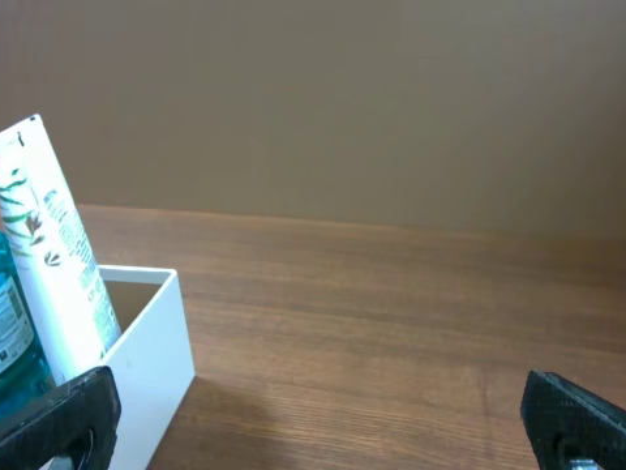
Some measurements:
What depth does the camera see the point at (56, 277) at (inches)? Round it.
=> 10
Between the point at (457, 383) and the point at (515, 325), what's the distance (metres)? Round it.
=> 0.11
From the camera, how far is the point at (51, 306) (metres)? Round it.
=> 0.25
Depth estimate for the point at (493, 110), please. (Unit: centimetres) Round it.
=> 52
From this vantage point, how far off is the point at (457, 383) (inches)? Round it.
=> 13
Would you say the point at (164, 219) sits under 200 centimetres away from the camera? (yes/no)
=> Yes.
